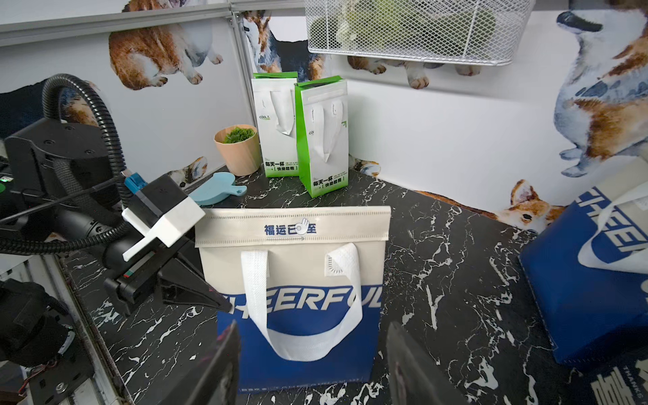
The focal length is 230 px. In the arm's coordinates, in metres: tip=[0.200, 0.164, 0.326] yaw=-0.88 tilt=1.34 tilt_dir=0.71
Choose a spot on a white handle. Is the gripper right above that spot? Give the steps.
White handle: at (293, 348)
Spot straight below the gripper: below the image
Offset right in the image ~ -0.041 m
Offset up in the image ~ 0.065 m
Image right, in the arm's axes = (cos(yaw), sin(yaw)) = (cos(-0.88), sin(-0.88)) = (0.637, -0.771)
Image up, in the arm's axes = (-sin(yaw), cos(yaw)) = (0.771, 0.637)
Move = offset right * image right + offset up * image up = -0.041 * (0.637, -0.771) + 0.065 * (0.771, 0.637) = (0.024, 0.073) m
Goal = tip + move = (0.200, 0.164) + (0.024, 0.073) = (0.224, 0.237) m
Length of the move = sqrt(0.024**2 + 0.073**2) = 0.077 m
Lined up (within 0.02 m)? 0.077 >= 0.02, so no
